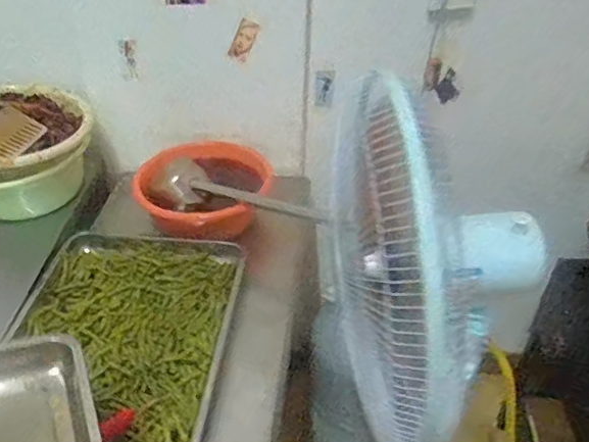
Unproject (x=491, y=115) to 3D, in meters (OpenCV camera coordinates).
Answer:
(0.415, -0.219, 1.366)

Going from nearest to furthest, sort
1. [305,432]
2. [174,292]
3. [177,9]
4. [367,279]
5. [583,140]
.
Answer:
[367,279]
[174,292]
[177,9]
[583,140]
[305,432]

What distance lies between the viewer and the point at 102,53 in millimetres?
1254

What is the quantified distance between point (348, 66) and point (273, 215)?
53.9 cm

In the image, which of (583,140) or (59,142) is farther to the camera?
(583,140)

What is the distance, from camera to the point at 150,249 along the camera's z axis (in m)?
1.133

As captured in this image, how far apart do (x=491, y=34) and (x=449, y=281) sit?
646 millimetres

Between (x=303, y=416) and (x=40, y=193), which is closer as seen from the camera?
(x=40, y=193)

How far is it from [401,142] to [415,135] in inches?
0.54

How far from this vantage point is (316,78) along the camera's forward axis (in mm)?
1301

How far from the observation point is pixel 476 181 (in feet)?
4.879

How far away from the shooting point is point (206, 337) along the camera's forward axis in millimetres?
951

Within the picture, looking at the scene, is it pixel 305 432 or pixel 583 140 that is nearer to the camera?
pixel 583 140

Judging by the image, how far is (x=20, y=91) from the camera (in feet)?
4.023

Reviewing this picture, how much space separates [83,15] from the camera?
1198 millimetres

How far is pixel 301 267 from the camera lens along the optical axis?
1109 mm

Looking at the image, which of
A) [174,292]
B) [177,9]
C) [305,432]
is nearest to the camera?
[174,292]

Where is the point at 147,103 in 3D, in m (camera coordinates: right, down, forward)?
(-0.347, -0.272, 1.341)

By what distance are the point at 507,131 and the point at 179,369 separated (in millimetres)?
913

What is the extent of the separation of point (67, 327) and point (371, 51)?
919mm

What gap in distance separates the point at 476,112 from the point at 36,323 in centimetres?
102.1

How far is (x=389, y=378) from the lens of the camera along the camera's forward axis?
808 mm

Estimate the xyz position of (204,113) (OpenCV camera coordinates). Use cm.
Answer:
(-21.4, -24.6, 135.2)
